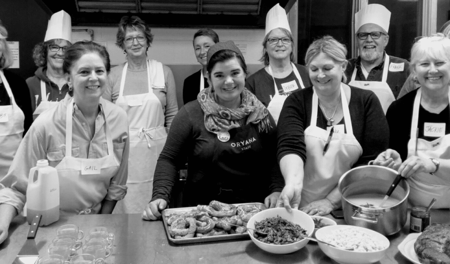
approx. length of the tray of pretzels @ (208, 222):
0.4 m.
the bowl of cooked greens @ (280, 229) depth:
2.1 m.
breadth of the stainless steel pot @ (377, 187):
0.3 m.
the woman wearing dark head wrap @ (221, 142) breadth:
0.5 m.
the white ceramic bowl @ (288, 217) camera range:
2.2 m.
